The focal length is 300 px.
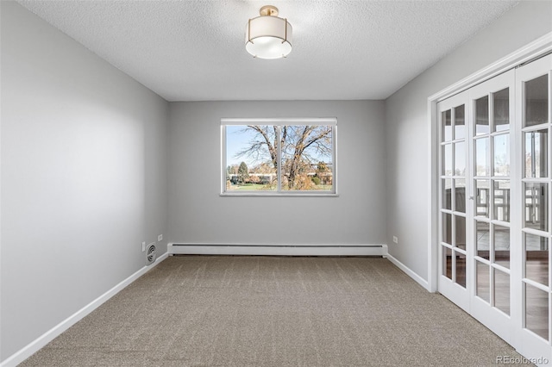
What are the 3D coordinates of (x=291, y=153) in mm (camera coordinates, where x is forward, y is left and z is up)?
(5188, -258, 508)

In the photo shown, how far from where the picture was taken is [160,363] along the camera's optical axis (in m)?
2.15

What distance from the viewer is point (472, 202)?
9.25 ft

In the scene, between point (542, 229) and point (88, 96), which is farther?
point (88, 96)

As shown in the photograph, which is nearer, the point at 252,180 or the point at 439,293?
the point at 439,293

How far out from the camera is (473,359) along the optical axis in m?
2.19

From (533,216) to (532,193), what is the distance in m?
0.16

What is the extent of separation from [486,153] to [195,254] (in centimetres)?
424

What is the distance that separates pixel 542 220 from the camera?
2.08 metres

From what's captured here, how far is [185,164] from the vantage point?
5.08 m

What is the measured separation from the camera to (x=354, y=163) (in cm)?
502

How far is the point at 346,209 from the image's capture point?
197 inches

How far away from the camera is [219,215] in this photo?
16.6ft

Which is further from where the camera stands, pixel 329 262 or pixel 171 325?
pixel 329 262

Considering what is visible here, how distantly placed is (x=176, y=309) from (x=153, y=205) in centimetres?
194

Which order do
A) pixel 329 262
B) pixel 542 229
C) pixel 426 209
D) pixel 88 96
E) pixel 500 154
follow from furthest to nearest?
pixel 329 262, pixel 426 209, pixel 88 96, pixel 500 154, pixel 542 229

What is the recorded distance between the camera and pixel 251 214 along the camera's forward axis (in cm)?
506

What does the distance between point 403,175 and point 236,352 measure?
3.20m

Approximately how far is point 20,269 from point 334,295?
2.84 meters

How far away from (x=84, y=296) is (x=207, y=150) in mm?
2805

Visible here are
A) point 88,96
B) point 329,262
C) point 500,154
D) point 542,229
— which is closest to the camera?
point 542,229

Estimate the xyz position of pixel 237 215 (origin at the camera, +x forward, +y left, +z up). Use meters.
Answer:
(5.07, 0.64, -0.54)

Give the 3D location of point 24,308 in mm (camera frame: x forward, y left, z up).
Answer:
(2201, 1821, -909)
